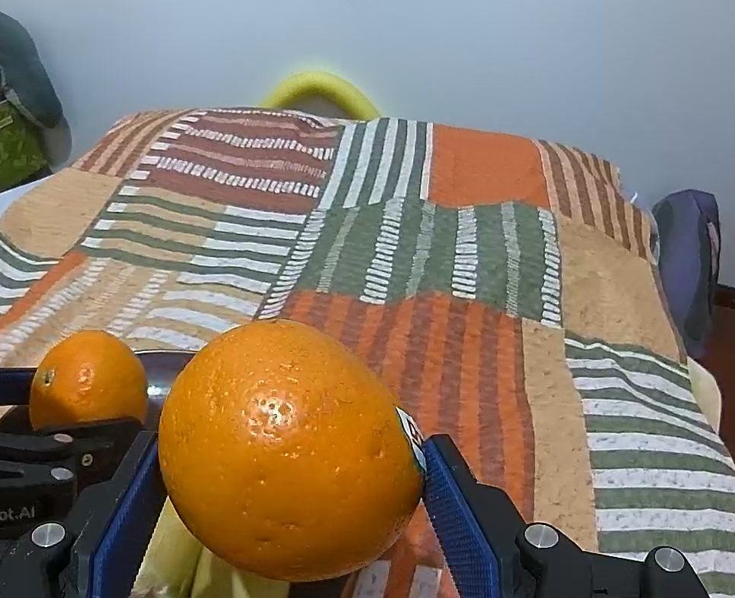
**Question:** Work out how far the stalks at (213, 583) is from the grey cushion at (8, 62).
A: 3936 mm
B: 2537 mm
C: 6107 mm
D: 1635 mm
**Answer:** D: 1635 mm

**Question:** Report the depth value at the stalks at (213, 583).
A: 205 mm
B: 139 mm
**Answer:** B: 139 mm

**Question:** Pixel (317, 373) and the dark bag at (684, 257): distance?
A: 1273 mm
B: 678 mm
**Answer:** A: 1273 mm

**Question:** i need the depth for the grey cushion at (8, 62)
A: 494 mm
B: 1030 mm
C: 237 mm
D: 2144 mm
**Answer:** B: 1030 mm

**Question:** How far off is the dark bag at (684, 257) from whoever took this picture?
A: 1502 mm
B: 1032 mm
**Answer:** B: 1032 mm

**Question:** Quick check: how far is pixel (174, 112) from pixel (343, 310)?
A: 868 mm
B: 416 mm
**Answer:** B: 416 mm

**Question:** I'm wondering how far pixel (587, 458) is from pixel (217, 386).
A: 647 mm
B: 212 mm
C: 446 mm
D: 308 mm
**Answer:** B: 212 mm

